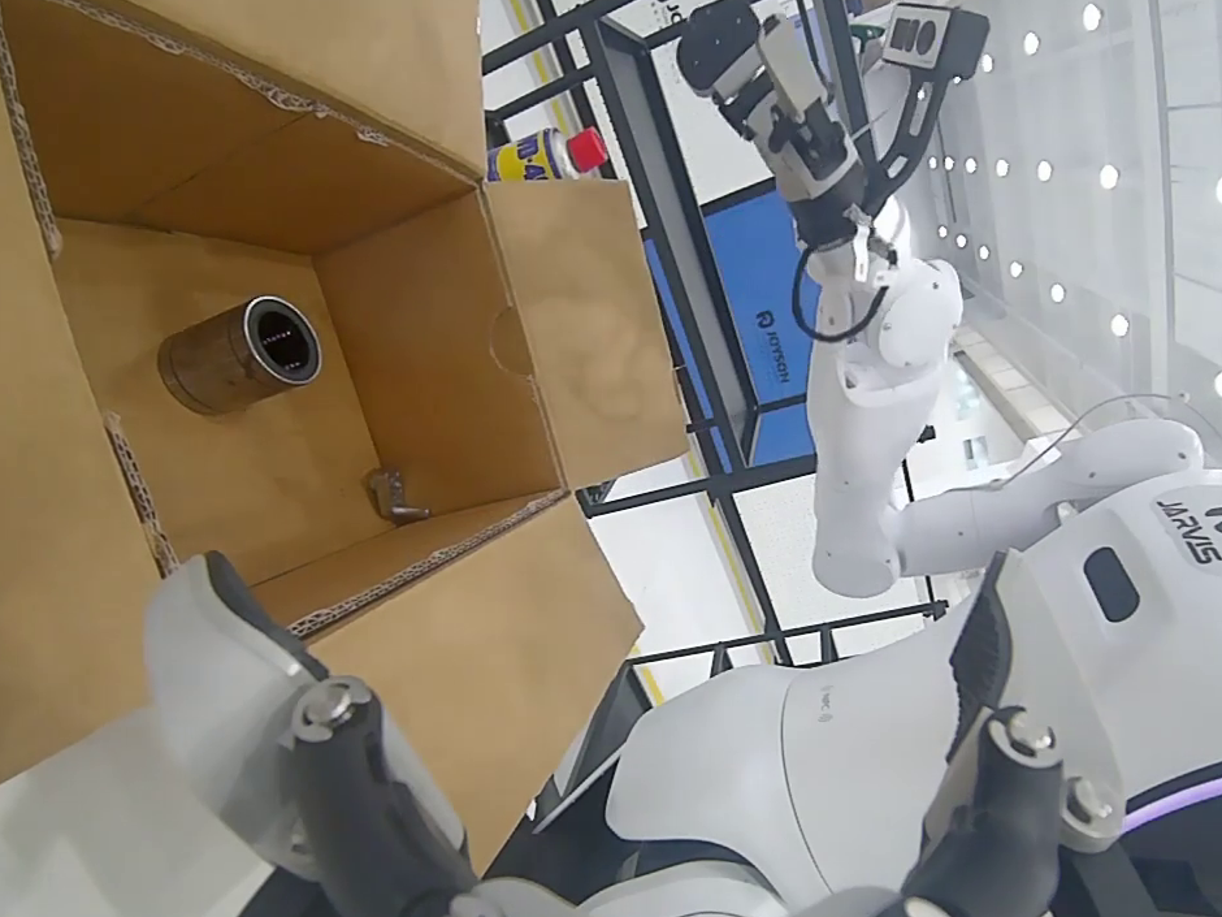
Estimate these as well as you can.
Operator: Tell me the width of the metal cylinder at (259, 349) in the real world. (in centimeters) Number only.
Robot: 4.8
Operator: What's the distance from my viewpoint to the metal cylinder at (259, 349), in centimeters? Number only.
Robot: 32.6
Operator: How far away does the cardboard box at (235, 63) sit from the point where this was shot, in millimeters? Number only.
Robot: 241
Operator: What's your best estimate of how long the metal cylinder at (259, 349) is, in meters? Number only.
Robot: 0.086
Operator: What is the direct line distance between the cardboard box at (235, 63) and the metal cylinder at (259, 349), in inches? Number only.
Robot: 5.3
